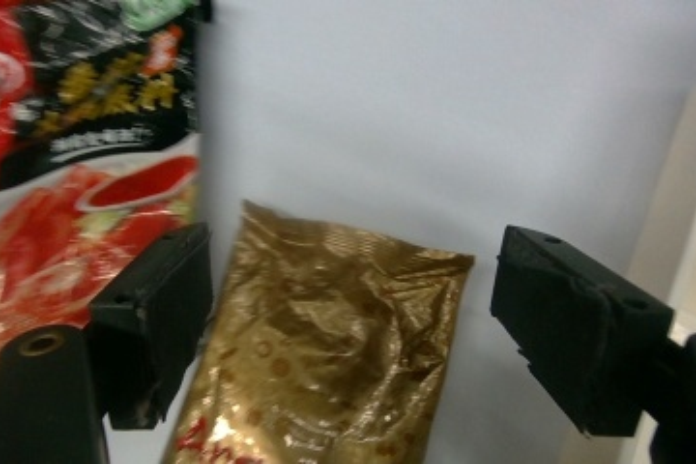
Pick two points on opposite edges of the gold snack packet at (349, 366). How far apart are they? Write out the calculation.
Actual size ≈ 8.0 cm
Edges: (211, 333), (440, 389)
Size in pixels = √((440 − 211)² + (389 − 333)²) = 236 px
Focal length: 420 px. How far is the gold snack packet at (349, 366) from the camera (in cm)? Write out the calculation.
Depth = focal length × actual size ÷ size in pixels = 420 × 8.0 ÷ 236 = 14.2 cm
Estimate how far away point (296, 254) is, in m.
0.16
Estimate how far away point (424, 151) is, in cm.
19.2
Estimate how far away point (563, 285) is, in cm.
7.8
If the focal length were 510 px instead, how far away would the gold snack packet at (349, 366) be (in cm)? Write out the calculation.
Depth = focal length × actual size ÷ size in pixels = 510 × 8.0 ÷ 236 = 17.3 cm
